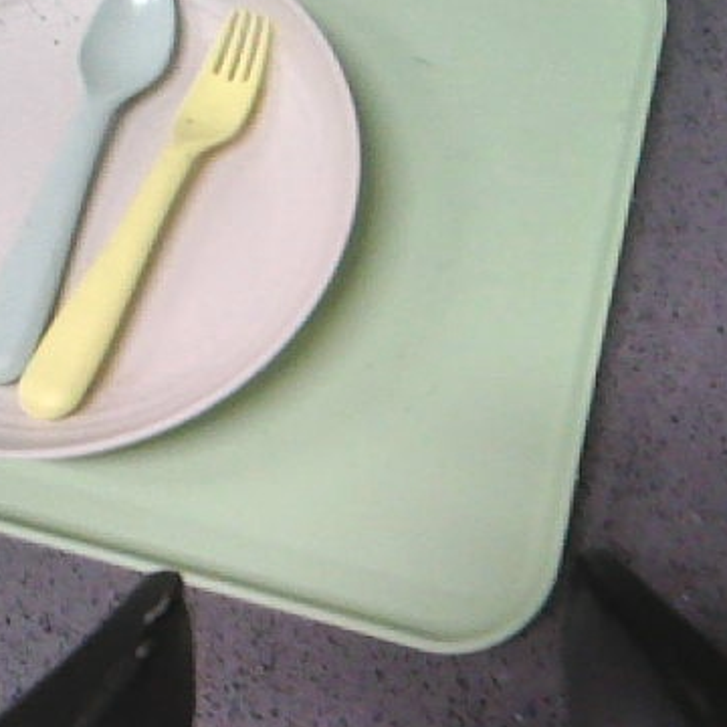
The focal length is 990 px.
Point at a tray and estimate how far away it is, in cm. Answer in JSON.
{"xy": [374, 489], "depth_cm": 31.6}
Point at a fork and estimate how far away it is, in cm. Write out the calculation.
Pixel: (61, 372)
Endpoints: (35, 417), (268, 18)
Apparent span = sqrt((268 - 35)^2 + (417 - 18)^2) = 462 px
True span: about 16.3 cm
Depth = focal length * true span / apparent span = 990 * 16.3 / 462 = 34.9 cm
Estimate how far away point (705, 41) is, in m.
0.376
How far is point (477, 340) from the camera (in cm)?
33.3
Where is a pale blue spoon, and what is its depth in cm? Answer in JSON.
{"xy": [128, 43], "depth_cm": 36.2}
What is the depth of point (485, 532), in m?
0.311
